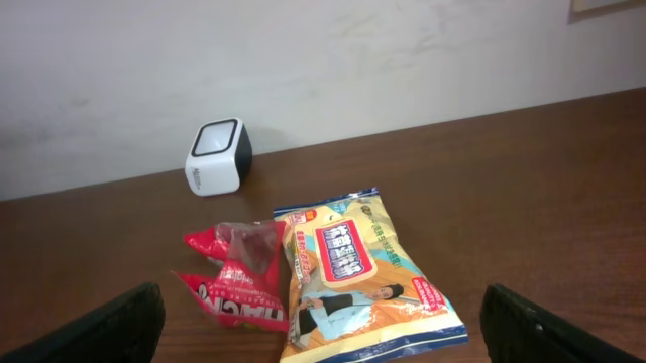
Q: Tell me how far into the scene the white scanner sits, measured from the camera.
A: Somewhere near 52.7 cm.
